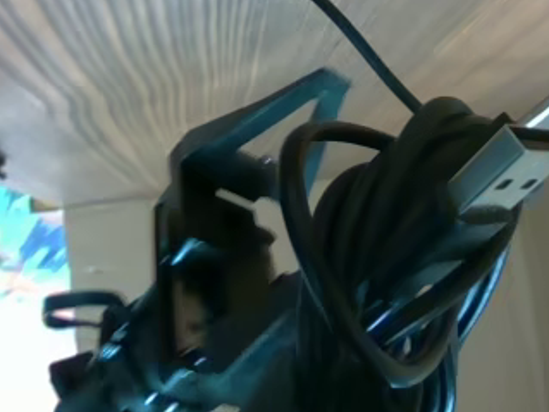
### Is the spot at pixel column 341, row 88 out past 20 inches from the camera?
no

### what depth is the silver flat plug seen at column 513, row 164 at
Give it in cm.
That's 8.8 centimetres.

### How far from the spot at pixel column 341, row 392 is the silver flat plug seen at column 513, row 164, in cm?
Looks like 4.5 centimetres.

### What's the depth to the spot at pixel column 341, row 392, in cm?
7.8 centimetres or so.

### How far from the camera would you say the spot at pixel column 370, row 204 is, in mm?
93 millimetres or so.

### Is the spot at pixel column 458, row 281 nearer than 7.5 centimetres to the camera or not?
no

